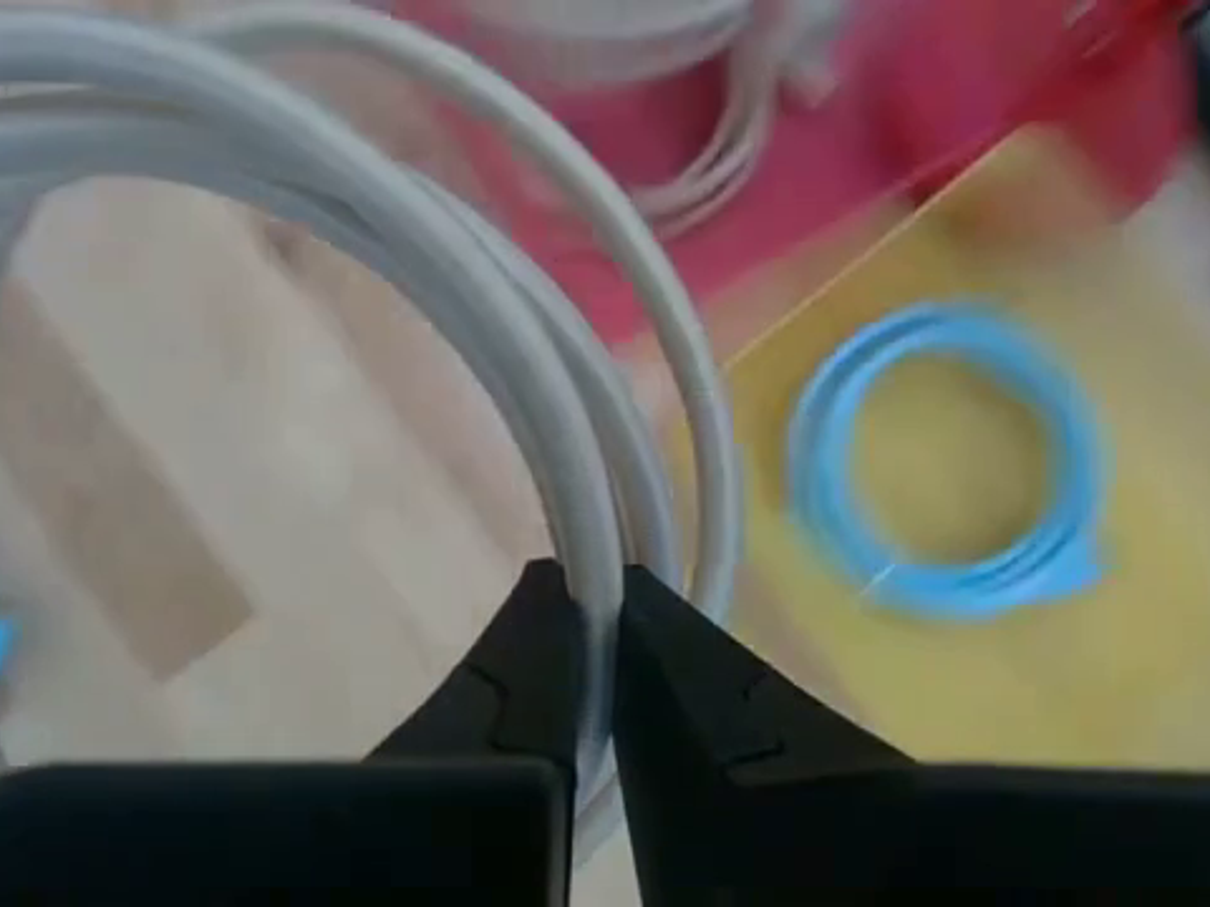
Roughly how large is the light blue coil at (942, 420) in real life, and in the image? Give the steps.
True size ≈ 12.9 cm
Opposite edges: (942, 306), (942, 618)
Size in the image = 618 − 306 = 312 px
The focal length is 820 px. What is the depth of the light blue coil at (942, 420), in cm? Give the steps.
Distance from the camera = focal length × true size ÷ size in the image = 820 × 12.9 ÷ 312 = 33.9 cm
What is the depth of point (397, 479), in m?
0.334
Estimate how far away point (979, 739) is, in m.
0.350
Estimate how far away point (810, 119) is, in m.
0.375
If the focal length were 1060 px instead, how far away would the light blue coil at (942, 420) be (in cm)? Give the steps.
Distance from the camera = focal length × true size ÷ size in the image = 1060 × 12.9 ÷ 312 = 43.8 cm
